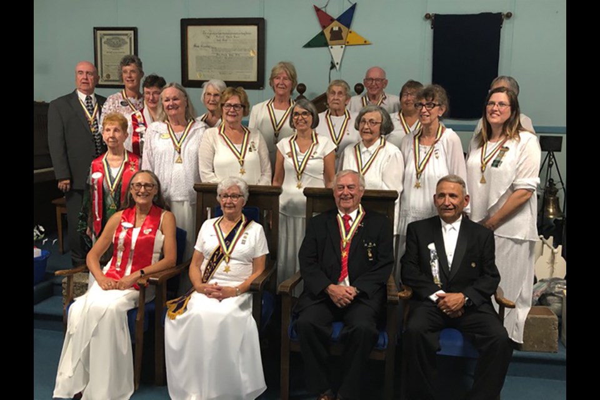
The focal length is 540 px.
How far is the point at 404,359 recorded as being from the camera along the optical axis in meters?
3.07

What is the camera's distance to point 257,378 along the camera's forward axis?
314 centimetres

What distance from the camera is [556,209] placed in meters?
5.71

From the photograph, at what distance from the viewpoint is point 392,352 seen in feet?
10.00

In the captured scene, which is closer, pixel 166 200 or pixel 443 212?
pixel 443 212

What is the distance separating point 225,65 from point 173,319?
4.17 meters

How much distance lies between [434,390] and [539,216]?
3528mm

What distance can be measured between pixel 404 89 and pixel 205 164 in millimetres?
1689

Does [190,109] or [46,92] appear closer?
[190,109]

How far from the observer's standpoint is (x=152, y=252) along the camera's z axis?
350 centimetres

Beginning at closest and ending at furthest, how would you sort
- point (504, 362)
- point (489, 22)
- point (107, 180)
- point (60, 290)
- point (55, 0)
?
point (504, 362) → point (107, 180) → point (60, 290) → point (489, 22) → point (55, 0)

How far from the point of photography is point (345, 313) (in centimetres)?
313

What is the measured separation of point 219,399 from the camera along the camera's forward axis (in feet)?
10.1

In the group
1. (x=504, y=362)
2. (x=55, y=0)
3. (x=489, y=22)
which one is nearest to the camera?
(x=504, y=362)

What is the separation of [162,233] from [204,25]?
3884 millimetres

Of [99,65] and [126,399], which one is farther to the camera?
[99,65]

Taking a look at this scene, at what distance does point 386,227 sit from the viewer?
3.32 metres

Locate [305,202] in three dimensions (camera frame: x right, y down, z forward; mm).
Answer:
(42, 15, 3805)

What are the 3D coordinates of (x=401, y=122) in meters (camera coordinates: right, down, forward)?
(0.81, -0.62, 4.32)

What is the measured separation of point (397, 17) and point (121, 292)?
4.46m

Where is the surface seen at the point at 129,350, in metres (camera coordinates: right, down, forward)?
(-1.03, 0.90, 3.25)

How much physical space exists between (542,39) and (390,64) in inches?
65.0

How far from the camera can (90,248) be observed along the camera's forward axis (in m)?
4.00
